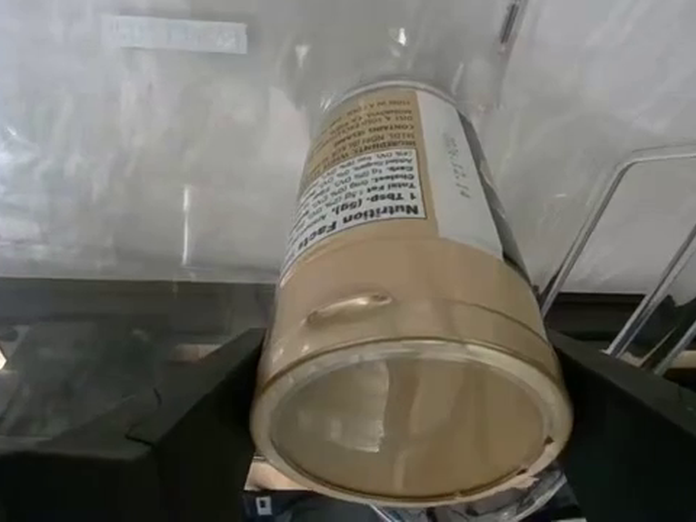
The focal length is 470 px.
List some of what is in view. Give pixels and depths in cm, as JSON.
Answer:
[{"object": "tan-lidded spice jar", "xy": [398, 247], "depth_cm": 8.4}]

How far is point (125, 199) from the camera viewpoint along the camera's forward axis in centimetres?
18.9

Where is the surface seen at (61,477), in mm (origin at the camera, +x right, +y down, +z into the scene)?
(-27, 20, 44)

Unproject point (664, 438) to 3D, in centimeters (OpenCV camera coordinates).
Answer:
(4.4, 2.5, 6.4)

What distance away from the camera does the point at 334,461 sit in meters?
0.094

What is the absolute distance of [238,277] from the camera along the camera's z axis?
8.47 inches

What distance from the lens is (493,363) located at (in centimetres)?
7.3

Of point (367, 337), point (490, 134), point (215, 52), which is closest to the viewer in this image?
point (367, 337)

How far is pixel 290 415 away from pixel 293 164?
0.118 meters

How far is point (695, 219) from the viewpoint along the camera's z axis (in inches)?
8.35

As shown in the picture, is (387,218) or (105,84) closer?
(387,218)

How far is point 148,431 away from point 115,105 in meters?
0.142

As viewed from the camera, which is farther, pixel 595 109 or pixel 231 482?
pixel 595 109

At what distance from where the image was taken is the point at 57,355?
0.181m

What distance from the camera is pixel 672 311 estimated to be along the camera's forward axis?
0.786 feet

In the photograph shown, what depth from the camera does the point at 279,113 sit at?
6.75 inches

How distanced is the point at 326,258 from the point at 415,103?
5.8 centimetres

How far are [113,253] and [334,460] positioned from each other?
0.154m
